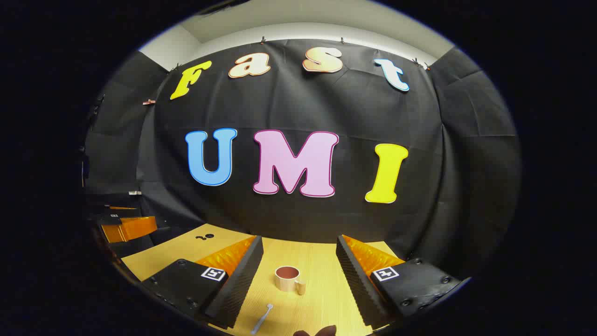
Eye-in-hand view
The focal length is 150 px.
distance camera the desktop seen at x=322, y=261
[cm] Roughly is fine. -> 53 centimeters.
Depth to pixel x=393, y=177, please. [cm] Roughly is fine. -> Depth: 58 centimeters.
please estimate depth for pixel x=232, y=234
[cm] Roughly is fine. -> Roughly 75 centimeters from the viewpoint.
From this vantage point, how far off is pixel x=329, y=65 (cm)? Roughly is fine. -> 53 centimeters or so.
Identify the one closer to the camera: pixel x=330, y=97 or pixel x=263, y=280. -> Pixel x=263, y=280 sits closer.
What distance separates pixel x=385, y=236 from the camera (cm)? Roughly is fine. -> Its depth is about 63 centimeters.
If I'm looking through this camera, how far away is pixel x=238, y=155 (cm)? Roughly is fine. -> Roughly 64 centimeters from the viewpoint.
What's the distance between the desktop seen at x=322, y=261 and pixel x=330, y=97 (cm)? Roughly is fine. -> ~81 centimeters
